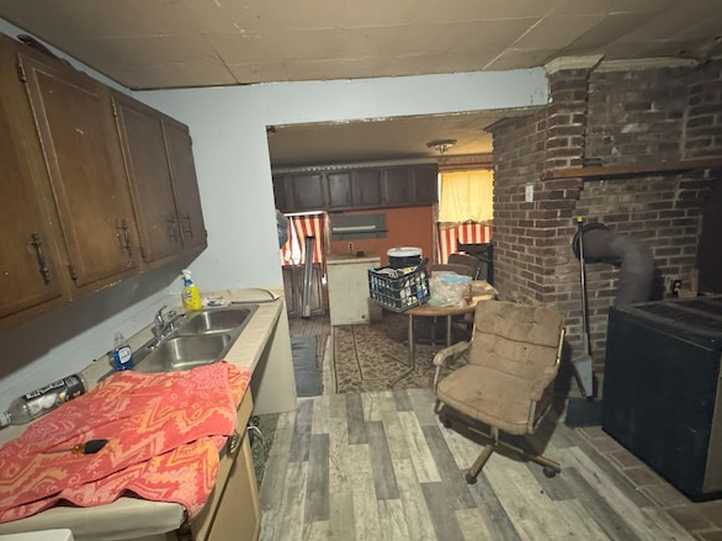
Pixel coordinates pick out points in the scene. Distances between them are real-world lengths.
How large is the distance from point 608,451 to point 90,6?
11.8 ft

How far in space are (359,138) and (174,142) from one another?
76.9 inches

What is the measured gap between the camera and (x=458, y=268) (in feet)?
11.2

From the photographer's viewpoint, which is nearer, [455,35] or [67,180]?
[67,180]

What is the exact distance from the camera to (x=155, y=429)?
951 millimetres

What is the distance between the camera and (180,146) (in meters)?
1.85

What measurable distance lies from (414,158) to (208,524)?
15.7ft

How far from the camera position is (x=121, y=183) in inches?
51.9

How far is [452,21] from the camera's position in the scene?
4.60 ft

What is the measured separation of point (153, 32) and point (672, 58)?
126 inches

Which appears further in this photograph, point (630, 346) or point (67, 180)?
point (630, 346)

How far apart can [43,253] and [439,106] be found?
2278mm

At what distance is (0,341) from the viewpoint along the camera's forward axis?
105cm

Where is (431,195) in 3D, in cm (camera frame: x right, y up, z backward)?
(116, 127, -489)

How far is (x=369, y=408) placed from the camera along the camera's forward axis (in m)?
2.52

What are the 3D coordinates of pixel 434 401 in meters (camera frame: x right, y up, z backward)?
(0.61, -1.11, -2.56)

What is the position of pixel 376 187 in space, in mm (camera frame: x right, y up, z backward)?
(237, 1375, -4796)

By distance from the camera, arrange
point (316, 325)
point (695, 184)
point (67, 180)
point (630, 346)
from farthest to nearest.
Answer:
point (316, 325), point (695, 184), point (630, 346), point (67, 180)

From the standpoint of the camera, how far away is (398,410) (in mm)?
2467

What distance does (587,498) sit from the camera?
1710 mm

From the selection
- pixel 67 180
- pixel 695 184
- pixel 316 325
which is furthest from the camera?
pixel 316 325

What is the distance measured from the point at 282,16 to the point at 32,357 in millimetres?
1827

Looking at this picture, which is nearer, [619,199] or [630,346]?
[630,346]
